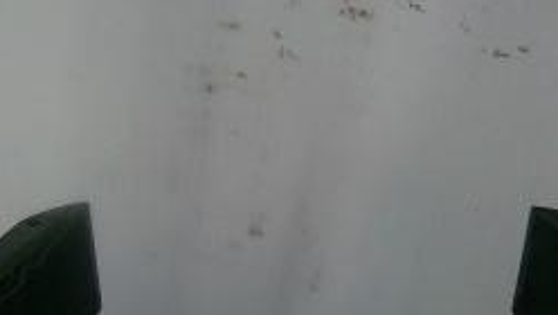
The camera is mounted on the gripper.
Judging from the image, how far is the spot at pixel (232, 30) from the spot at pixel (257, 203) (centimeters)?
about 8.6 cm
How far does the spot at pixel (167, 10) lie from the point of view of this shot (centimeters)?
about 24.3 cm
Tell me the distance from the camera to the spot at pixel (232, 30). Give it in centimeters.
about 24.1 cm
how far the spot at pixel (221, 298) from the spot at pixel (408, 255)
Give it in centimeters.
about 10.1 cm
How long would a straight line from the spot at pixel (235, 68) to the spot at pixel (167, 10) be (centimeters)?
about 4.4 cm
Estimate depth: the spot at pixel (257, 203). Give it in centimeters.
about 25.0 cm
